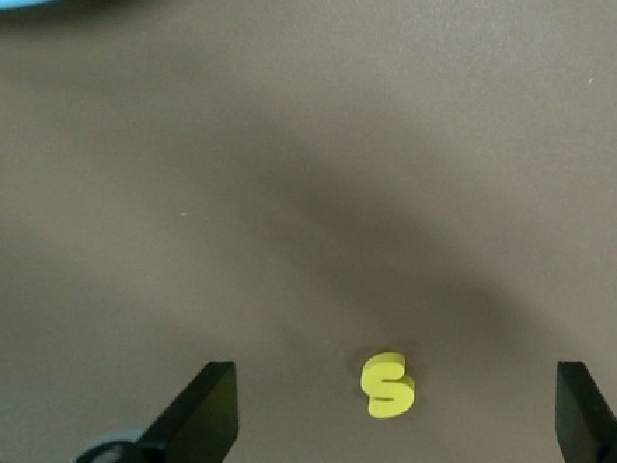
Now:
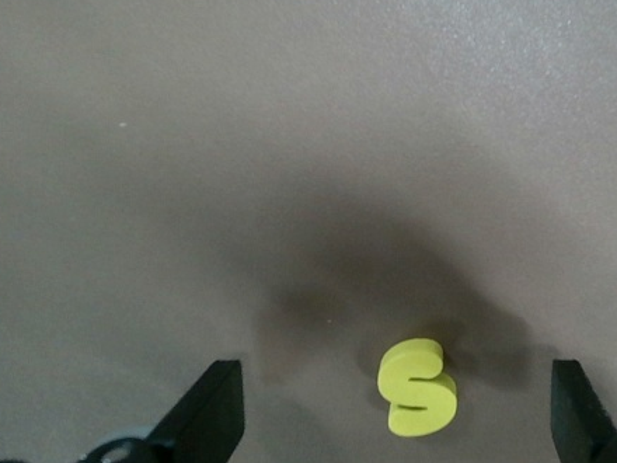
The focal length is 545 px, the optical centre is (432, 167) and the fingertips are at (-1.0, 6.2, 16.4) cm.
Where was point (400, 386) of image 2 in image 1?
[375, 385]
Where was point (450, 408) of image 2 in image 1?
[410, 399]
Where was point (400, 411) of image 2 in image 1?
[376, 401]
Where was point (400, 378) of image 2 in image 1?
[376, 380]
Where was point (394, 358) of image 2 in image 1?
[371, 367]
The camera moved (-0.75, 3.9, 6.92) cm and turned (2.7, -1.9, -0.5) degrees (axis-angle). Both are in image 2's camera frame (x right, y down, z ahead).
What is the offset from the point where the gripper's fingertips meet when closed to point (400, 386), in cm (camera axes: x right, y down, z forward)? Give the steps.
In image 1: (375, 385)
Lens distortion: small
Without the rotation = (375, 385) rotated by (-2.7, 1.9, 0.5) degrees = (390, 414)
Parallax in y = 414 - 386 = 28 px
Pixels from centre = 414 - 167 = 247 px
Depth = (focal length * move down - pixels from centre * move ahead) / parallax = (545 * 3.9 - 247 * 6.92) / 28 = (2125.5 - 1709.24) / 28 = 416.26 / 28 = 14.9 cm
Right of the camera = (x - centre x) * depth / focal length = (400 - 432) * 14.9 / 545 = -0.9 cm
Down from the camera = (y - centre y) * depth / focal length = (386 - 167) * 14.9 / 545 = 6.0 cm
Offset = (right, down, depth) - fingertips = (-0.9, 6.0, 14.9) - (-1.0, 6.2, 16.4) = (0.1, -0.2, -1.5) cm
If I closed now, would that point be between the fingertips? yes
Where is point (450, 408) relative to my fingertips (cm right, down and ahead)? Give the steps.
In image 1: (410, 399)
Lens distortion: small
Without the rotation = (410, 399) rotated by (-2.7, 1.9, 0.5) degrees = (426, 430)
Parallax in x = 426 - 450 = -24 px
Pixels from centre = 426 - 432 = -6 px
Depth = (focal length * move right - pixels from centre * move ahead) / parallax = (545 * (-0.75) - (-6) * 6.92) / (-24) = (-408.75 - (-41.52)) / (-24) = -367.23 / (-24) = 15.3 cm
Right of the camera = (x - centre x) * depth / focal length = (450 - 432) * 15.3 / 545 = 0.5 cm
Down from the camera = (y - centre y) * depth / focal length = (408 - 167) * 15.3 / 545 = 6.8 cm
Offset = (right, down, depth) - fingertips = (0.5, 6.8, 15.3) - (-1.0, 6.2, 16.4) = (1.5, 0.6, -1.1) cm
If I closed now, would that point be between the fingertips? yes
